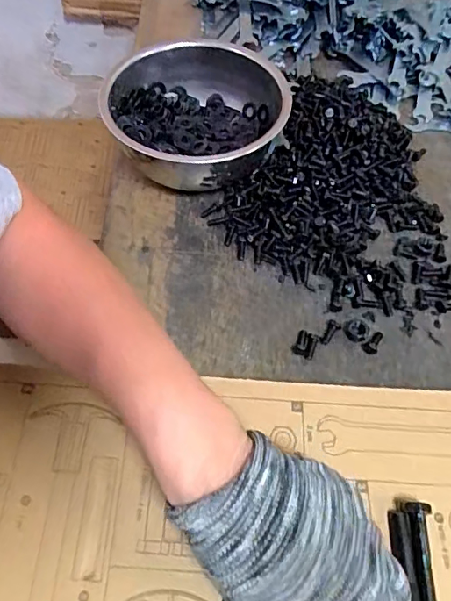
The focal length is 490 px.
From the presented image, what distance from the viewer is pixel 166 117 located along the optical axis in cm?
46.1

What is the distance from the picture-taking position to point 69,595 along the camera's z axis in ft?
0.950

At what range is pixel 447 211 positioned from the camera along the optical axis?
480 mm

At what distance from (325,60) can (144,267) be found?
1.190 feet

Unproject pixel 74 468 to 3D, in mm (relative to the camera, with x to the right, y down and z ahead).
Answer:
(-95, 104, 319)

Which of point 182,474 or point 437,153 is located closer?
point 182,474

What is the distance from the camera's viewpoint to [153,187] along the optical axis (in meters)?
0.464

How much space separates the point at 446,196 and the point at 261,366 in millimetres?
274

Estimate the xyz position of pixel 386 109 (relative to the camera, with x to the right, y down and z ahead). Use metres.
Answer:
(0.180, -0.214, 0.534)

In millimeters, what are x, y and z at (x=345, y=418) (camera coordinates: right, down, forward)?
(80, 78, 346)

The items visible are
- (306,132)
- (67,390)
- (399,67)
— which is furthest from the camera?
(399,67)

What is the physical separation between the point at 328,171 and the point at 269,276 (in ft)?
0.406

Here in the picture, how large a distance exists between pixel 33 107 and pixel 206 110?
0.583 meters

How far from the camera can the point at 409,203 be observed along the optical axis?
0.465 m

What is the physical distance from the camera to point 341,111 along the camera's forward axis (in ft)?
1.598

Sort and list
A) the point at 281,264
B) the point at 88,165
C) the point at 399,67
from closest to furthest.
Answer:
1. the point at 281,264
2. the point at 399,67
3. the point at 88,165

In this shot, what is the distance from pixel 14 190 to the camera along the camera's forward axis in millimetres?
291

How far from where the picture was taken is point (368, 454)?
13.29 inches

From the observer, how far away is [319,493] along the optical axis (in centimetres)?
25.8

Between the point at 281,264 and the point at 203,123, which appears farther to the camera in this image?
the point at 203,123

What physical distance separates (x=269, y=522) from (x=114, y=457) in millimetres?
124

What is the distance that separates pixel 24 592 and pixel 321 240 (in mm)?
322

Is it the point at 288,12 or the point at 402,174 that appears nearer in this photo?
the point at 402,174
